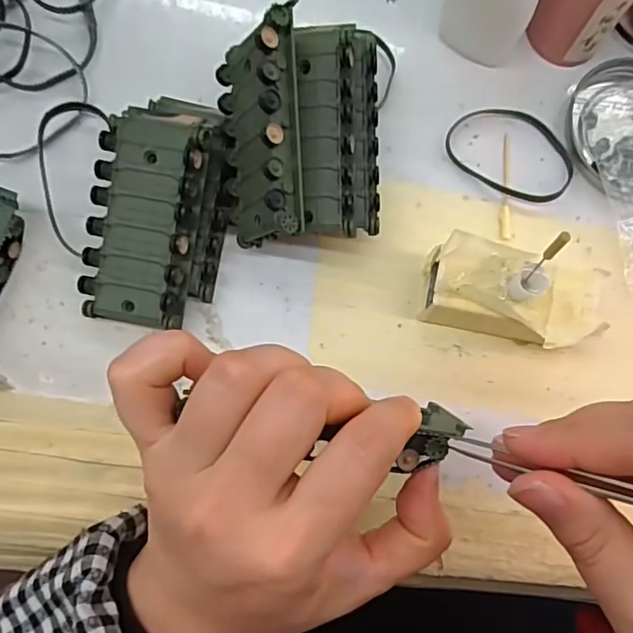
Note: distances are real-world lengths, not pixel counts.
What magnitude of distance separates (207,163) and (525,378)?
0.18m

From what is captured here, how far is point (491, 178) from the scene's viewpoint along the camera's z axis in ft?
0.98

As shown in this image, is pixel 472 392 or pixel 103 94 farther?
pixel 103 94

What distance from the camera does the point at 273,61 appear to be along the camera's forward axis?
24.8 cm

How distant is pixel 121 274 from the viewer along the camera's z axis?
0.27 metres

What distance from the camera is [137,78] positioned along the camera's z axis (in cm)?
30.5

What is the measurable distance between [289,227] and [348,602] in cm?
15.0

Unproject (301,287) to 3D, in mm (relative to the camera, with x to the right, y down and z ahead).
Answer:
(-6, -13, 283)

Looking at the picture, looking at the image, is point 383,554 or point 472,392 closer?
point 383,554

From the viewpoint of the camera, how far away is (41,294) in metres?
0.28

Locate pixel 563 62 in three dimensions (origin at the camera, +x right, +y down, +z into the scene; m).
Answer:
(0.139, -0.139, 0.311)

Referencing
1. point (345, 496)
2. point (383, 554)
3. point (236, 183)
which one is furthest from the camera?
point (236, 183)

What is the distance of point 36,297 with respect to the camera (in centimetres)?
28.0

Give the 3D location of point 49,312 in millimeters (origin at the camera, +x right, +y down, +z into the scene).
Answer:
(-121, 1, 278)

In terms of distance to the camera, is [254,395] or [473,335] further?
[473,335]

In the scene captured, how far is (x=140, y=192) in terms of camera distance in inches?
10.51

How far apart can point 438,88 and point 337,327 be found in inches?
5.65

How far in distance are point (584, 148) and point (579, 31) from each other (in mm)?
56

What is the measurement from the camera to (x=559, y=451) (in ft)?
0.47

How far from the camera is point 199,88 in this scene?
309 mm

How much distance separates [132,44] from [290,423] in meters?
0.24

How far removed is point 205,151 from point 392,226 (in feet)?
0.31

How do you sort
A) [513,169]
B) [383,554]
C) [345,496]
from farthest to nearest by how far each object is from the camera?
1. [513,169]
2. [383,554]
3. [345,496]
